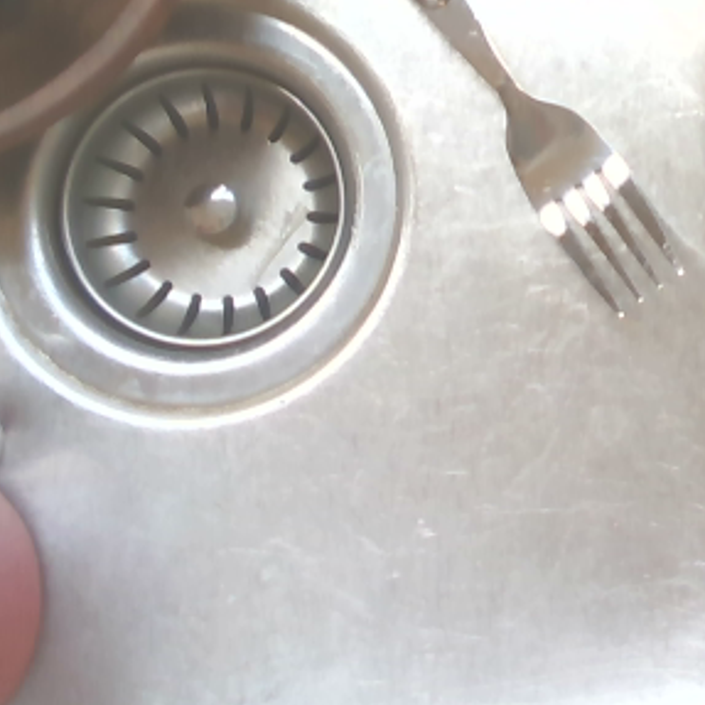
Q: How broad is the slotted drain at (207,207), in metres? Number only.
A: 0.077
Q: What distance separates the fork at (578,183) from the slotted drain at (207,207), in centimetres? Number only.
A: 10.3
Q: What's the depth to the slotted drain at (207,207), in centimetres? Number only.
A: 41.4
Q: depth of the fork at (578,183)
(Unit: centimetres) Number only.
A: 41.0
